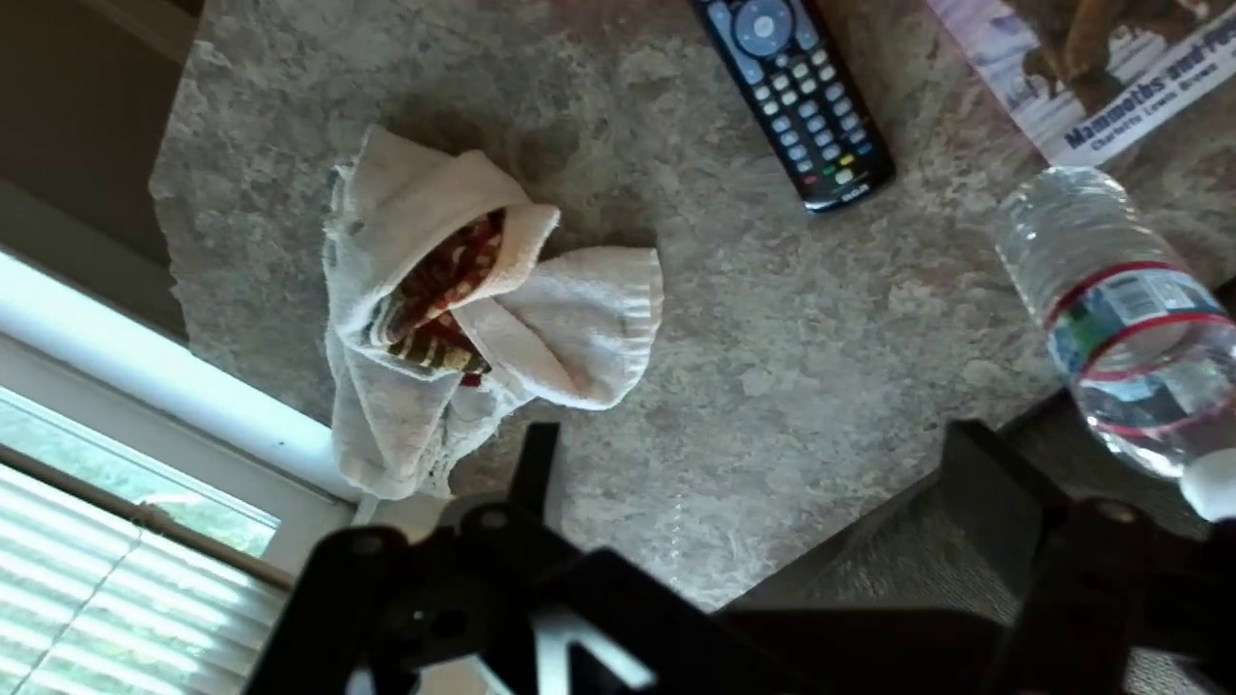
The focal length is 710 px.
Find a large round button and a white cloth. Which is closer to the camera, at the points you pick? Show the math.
Large round button: at (757, 37), depth ≈ 32.3 cm
White cloth: at (560, 317), depth ≈ 42.6 cm
Comparison: 32.3 < 42.6
Closer: large round button
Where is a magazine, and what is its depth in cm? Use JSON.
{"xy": [1096, 66], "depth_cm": 33.8}
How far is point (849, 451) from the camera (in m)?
0.502
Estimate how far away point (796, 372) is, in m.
0.466
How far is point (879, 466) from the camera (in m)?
0.507
